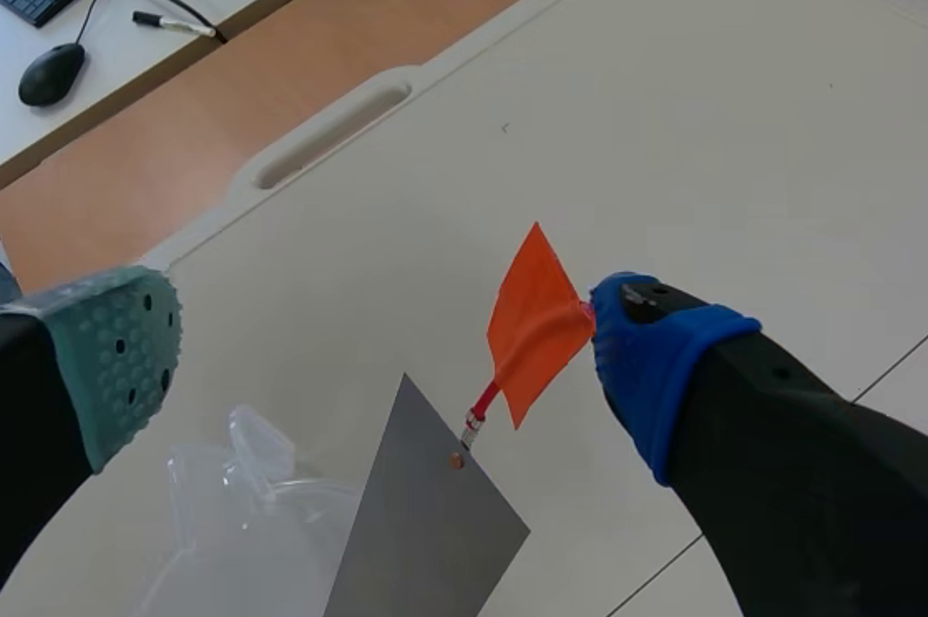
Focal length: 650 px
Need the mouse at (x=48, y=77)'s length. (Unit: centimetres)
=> approximately 9.8 centimetres
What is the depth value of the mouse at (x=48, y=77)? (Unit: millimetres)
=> approximately 779 millimetres
